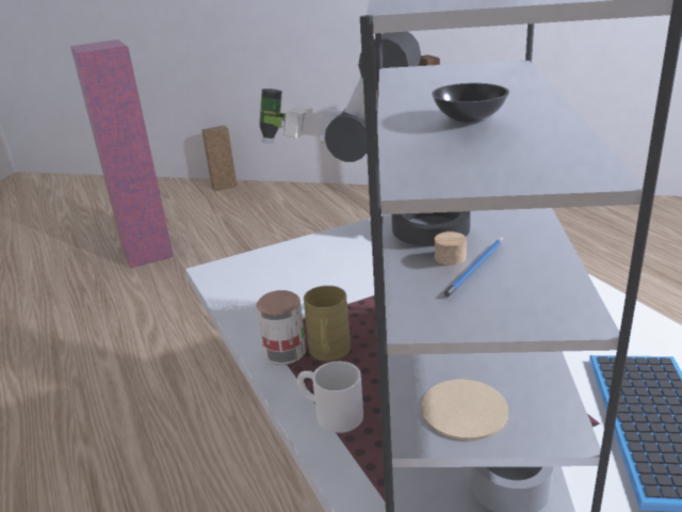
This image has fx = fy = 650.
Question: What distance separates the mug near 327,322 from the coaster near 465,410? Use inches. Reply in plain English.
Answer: Just about 14.8 inches.

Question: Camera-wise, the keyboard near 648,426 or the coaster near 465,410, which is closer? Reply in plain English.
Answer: The coaster is in front.

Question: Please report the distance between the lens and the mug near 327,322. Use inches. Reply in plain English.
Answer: Somewhere near 42.4 inches.

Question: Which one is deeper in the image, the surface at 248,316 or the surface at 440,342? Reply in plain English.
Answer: The farther one is the surface at 248,316.

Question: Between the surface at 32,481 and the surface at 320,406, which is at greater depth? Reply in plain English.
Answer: The surface at 32,481 is deeper.

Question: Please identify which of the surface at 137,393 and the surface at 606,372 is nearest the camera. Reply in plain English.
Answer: It looks like the surface at 606,372 is nearer.

